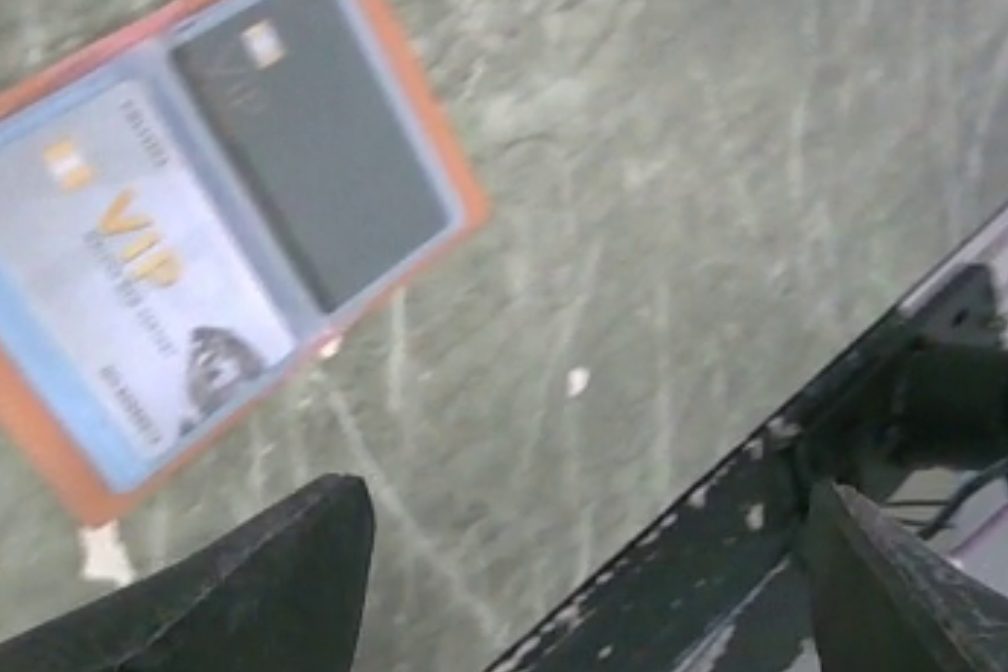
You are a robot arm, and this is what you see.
End to end, the thin whitish credit card spans about 8.6 centimetres.
The real-world width of the thin whitish credit card is close to 5.4 centimetres.
